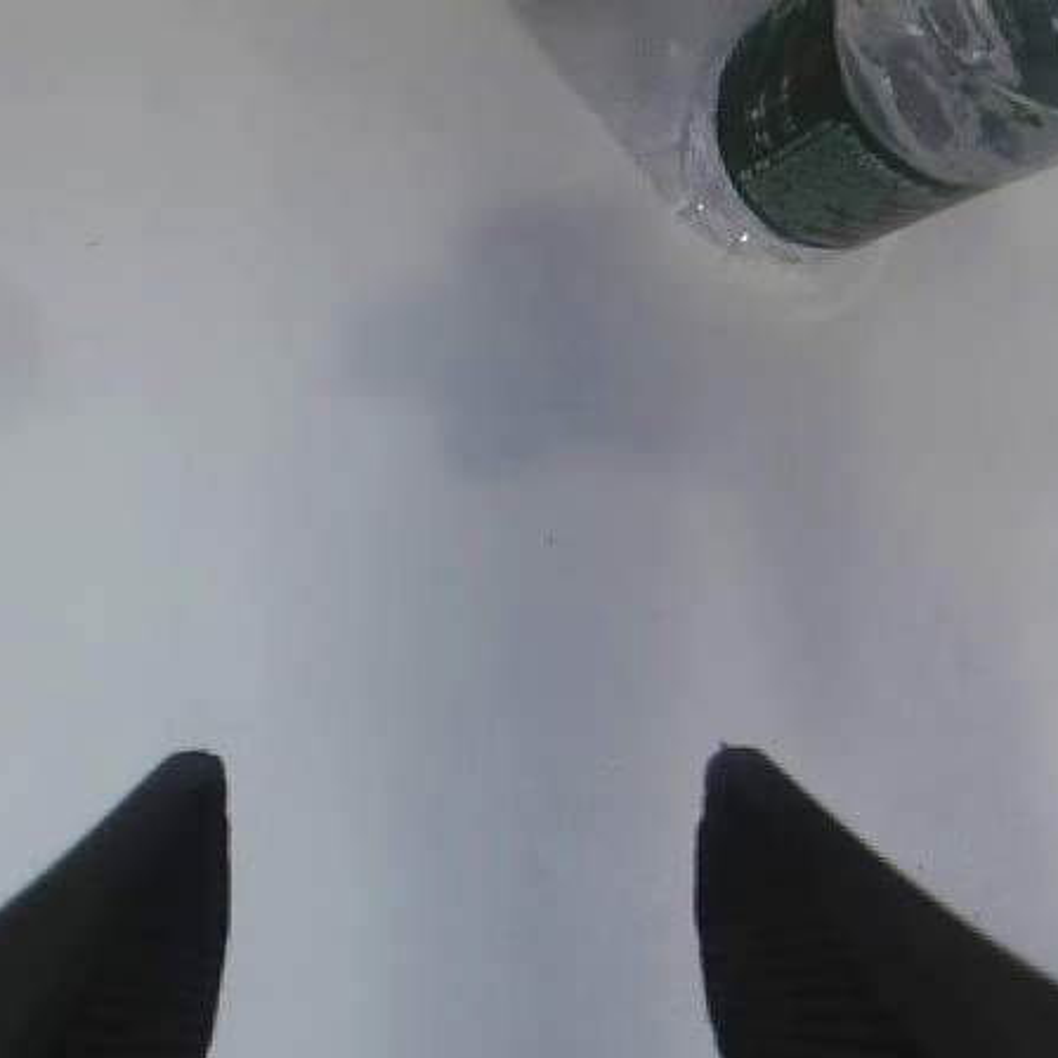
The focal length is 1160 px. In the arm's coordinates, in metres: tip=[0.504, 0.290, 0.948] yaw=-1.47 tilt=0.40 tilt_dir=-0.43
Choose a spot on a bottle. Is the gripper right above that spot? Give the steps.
Bottle: pixel (860, 116)
Spot straight below the gripper: (308, 652)
Gap right in the image ≈ 0.103 m
Gap up in the image ≈ 0.117 m
Image right, in the arm's axes = (cos(yaw), sin(yaw)) = (cos(-1.47), sin(-1.47)) = (0.101, -0.995)
Image up, in the arm's axes = (-sin(yaw), cos(yaw)) = (0.995, 0.101)
Move = gap right × image right + gap up × image up = 0.103 × (0.101, -0.995) + 0.117 × (0.995, 0.101) = (0.127, -0.091) m
New position = tip + move = (0.504, 0.290) + (0.127, -0.091) = (0.631, 0.199) m
Length of the move = √(0.127² + (-0.091)²) = 0.156 m
Lined up (within 0.02 m)? 0.156 ≥ 0.02, so no
